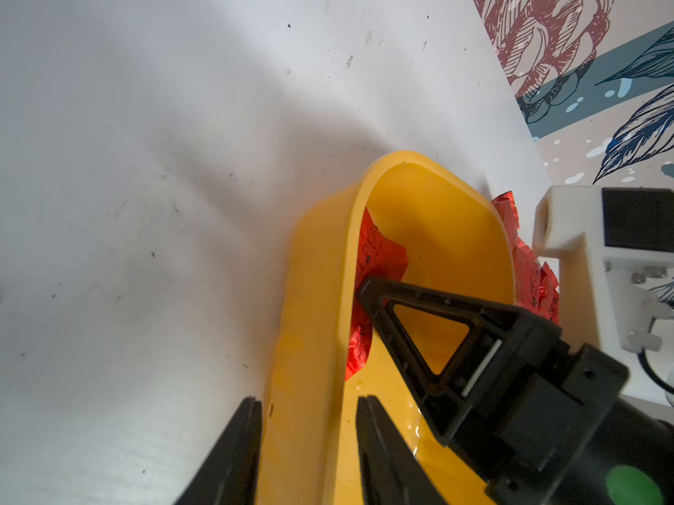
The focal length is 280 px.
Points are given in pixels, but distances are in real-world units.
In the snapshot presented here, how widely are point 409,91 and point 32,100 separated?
10.00 inches

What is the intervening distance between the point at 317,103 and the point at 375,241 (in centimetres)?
9.4

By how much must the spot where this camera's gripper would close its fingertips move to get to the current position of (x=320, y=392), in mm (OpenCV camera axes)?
(3, -3, 5)

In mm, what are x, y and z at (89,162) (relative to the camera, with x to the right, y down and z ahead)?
(-101, -34, 106)

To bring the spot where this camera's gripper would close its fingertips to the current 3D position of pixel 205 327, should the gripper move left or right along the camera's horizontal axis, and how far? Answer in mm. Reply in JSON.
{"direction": "left", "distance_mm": 55}

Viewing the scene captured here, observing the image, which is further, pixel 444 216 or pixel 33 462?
pixel 444 216

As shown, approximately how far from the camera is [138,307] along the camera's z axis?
0.12m

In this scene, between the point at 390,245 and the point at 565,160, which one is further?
the point at 565,160

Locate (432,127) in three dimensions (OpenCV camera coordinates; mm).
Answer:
(90, -113, 281)

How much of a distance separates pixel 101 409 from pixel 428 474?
0.23 m

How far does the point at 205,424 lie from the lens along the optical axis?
13.1 centimetres

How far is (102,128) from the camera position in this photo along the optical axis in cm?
10.9

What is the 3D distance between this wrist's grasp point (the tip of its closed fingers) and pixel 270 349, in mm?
66

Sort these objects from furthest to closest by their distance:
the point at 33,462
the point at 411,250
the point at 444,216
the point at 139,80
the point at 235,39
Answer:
1. the point at 411,250
2. the point at 444,216
3. the point at 235,39
4. the point at 139,80
5. the point at 33,462

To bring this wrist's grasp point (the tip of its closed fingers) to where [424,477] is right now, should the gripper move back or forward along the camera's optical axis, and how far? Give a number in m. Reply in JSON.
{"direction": "back", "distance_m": 0.029}

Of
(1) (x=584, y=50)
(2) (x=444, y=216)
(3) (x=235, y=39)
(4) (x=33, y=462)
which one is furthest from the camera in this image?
(1) (x=584, y=50)

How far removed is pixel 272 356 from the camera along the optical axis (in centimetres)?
15.6

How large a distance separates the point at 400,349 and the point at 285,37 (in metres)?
0.18

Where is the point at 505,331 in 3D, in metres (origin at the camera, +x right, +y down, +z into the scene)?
(0.073, 0.032, 0.132)

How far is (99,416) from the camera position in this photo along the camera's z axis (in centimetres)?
10.5

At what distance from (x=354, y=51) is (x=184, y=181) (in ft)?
0.53

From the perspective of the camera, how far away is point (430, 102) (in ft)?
0.92

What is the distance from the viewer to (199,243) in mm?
133

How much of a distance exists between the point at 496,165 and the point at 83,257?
420mm

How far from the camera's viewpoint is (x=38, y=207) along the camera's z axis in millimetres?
95

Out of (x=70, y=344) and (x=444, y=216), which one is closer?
(x=70, y=344)

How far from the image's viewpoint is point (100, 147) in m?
0.11
